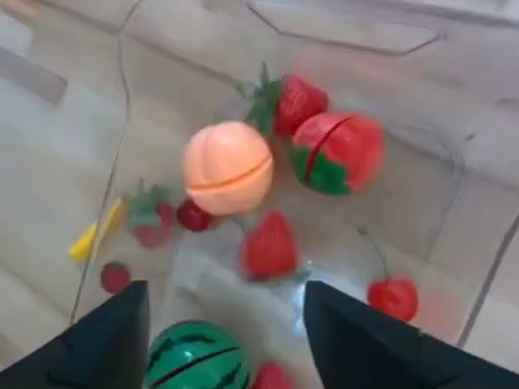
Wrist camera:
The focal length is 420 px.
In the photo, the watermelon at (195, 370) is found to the left of the gripper.
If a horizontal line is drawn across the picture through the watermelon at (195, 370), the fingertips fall above it.
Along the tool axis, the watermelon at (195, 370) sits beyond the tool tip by 8.8 cm.
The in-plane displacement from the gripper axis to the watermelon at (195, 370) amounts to 1.2 cm left and 9.5 cm down.
